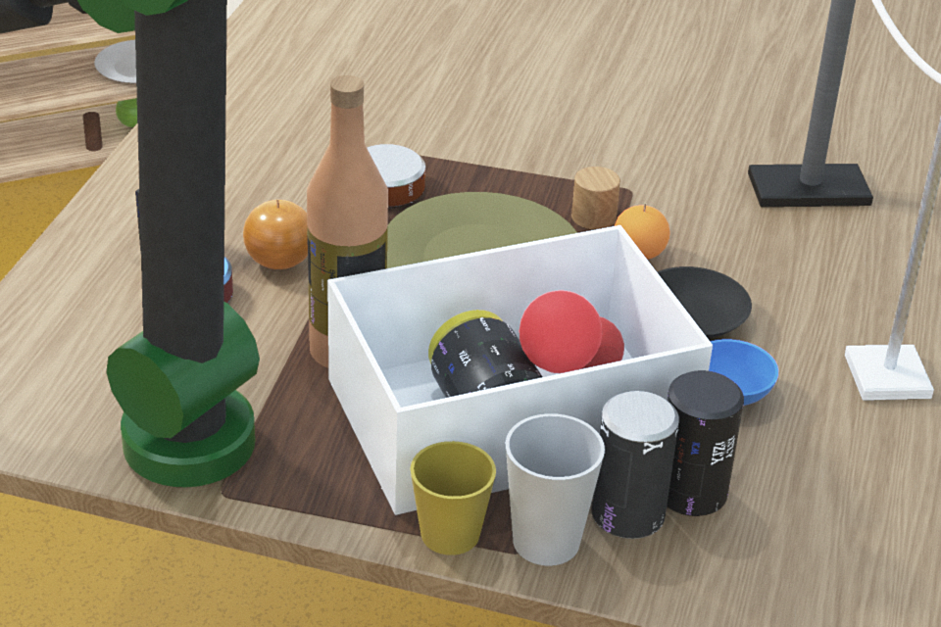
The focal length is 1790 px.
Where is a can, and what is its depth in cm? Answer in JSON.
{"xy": [635, 464], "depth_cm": 152.6}
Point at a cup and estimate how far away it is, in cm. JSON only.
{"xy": [549, 500], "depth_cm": 149.2}
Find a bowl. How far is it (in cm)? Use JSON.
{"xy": [709, 298], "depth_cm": 186.6}
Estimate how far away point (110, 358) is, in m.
1.572
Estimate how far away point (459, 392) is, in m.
1.635
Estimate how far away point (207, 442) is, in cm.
161.0
